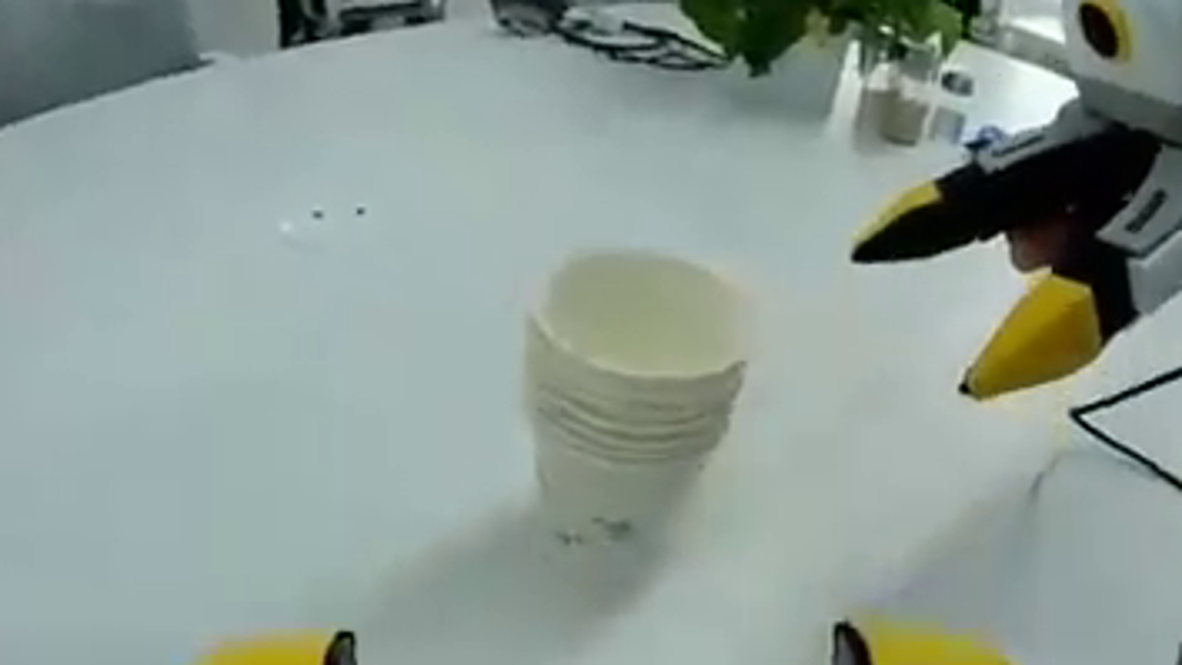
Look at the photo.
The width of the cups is 2.6 inches.
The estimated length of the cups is 3.9 inches.
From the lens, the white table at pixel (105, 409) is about 12.6 inches away.
